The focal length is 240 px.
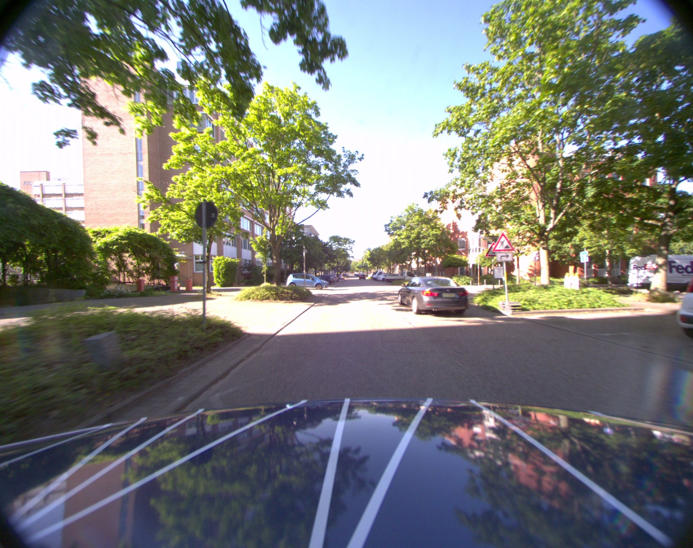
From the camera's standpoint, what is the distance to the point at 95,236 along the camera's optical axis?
18.0 m

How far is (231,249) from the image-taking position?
34995 millimetres

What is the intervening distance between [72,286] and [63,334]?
16.3m

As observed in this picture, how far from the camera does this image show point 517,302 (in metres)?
9.27

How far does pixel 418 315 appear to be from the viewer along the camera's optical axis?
9557 mm

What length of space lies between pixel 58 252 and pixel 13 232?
79.2 inches

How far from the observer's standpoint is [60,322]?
480 cm

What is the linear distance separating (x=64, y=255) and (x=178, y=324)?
688 inches

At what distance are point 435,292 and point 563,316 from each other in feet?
16.0

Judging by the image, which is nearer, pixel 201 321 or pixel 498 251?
pixel 201 321

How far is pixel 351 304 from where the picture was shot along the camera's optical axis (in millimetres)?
13489

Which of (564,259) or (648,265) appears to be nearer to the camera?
(648,265)

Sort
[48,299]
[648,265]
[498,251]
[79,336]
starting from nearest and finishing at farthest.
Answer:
[79,336] < [498,251] < [48,299] < [648,265]

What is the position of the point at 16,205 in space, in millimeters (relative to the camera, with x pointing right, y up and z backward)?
(-16645, 3576, -12232)

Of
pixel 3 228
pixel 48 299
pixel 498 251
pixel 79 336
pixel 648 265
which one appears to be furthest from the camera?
pixel 648 265

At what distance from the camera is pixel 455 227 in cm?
4377

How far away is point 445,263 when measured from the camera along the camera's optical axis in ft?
129

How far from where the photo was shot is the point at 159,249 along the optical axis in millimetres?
21485

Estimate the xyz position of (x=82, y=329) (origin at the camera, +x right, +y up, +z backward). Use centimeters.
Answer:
(-523, -104, -480)

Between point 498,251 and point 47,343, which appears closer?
point 47,343

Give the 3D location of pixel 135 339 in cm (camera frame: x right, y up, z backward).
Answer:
(-373, -111, -428)

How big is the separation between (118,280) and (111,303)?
15.1 m

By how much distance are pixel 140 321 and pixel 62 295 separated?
55.7 feet
